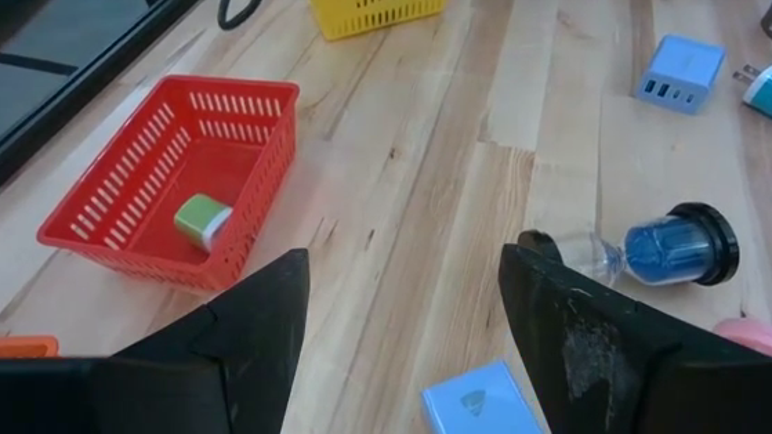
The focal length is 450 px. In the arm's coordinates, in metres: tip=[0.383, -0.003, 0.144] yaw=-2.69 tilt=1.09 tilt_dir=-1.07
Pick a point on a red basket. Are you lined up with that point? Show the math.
Red basket: pixel (131, 178)
Where the gripper would land if it went straight down: below the picture
Gap right in the picture ≈ -0.189 m
Gap up in the picture ≈ 0.155 m
Picture right, in the arm's axes = (cos(yaw), sin(yaw)) = (cos(-2.69), sin(-2.69)) = (-0.900, -0.436)
Picture up, in the arm's axes = (-sin(yaw), cos(yaw)) = (0.436, -0.900)
Move = gap right × picture right + gap up × picture up = -0.189 × (-0.900, -0.436) + 0.155 × (0.436, -0.900) = (0.238, -0.057) m
Target = tip + move = (0.383, -0.003) + (0.238, -0.057) = (0.621, -0.060) m
Length of the move = √(0.238² + (-0.057)²) = 0.245 m
Lined up (within 0.02 m)? 0.245 ≥ 0.02, so no
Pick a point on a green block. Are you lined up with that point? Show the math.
Green block: pixel (202, 224)
Where the gripper would land if it went straight down: below the picture
Gap right in the picture ≈ -0.127 m
Gap up in the picture ≈ 0.112 m
Picture right, in the arm's axes = (cos(yaw), sin(yaw)) = (cos(-2.69), sin(-2.69)) = (-0.900, -0.436)
Picture up, in the arm's axes = (-sin(yaw), cos(yaw)) = (0.436, -0.900)
Move = gap right × picture right + gap up × picture up = -0.127 × (-0.900, -0.436) + 0.112 × (0.436, -0.900) = (0.163, -0.045) m
Target = tip + move = (0.383, -0.003) + (0.163, -0.045) = (0.546, -0.048) m
Length of the move = √(0.163² + (-0.045)²) = 0.169 m
Lined up (within 0.02 m)? 0.169 ≥ 0.02, so no
